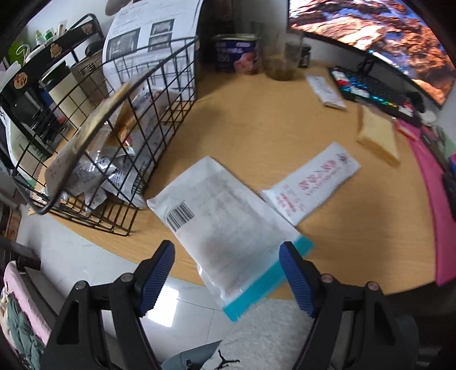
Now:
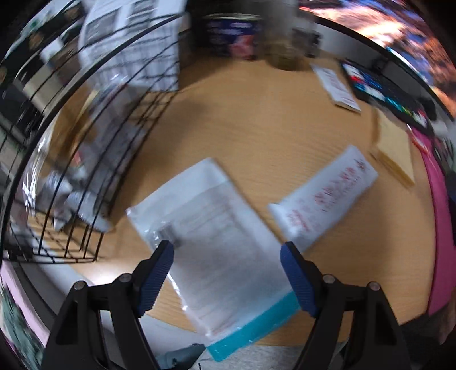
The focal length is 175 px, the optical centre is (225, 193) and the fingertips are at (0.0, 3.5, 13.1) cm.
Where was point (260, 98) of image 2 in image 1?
[261, 104]
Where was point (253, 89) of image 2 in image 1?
[256, 98]
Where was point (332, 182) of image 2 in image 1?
[315, 172]
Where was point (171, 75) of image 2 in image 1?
[191, 88]
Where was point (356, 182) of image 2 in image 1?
[337, 171]
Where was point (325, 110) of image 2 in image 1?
[315, 110]
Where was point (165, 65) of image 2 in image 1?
[187, 79]
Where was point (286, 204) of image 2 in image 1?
[275, 189]
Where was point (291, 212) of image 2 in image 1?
[279, 195]
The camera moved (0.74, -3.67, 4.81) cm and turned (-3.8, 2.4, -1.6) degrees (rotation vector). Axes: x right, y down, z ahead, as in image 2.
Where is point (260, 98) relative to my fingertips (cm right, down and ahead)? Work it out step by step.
Match in image 1: (261, 104)
Lens distortion: too large to triangulate
Depth ≈ 20.1 cm
Right of the camera ≈ 4.5 cm
Down from the camera ≈ -12.4 cm
From the fingertips = (right, down, depth) - fingertips = (4.5, -12.4, 20.1) - (0.0, 3.5, 13.1) = (4.5, -15.9, 7.0) cm
Would the fingertips close on that exact spot? no
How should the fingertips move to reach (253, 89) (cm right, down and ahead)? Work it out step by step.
Match in image 1: (256, 98)
Lens distortion: too large to triangulate
Depth ≈ 20.9 cm
Right of the camera ≈ 3.9 cm
Down from the camera ≈ -14.4 cm
From the fingertips = (right, down, depth) - fingertips = (3.9, -14.4, 20.9) - (0.0, 3.5, 13.1) = (3.9, -17.9, 7.8) cm
Would the fingertips close on that exact spot? no
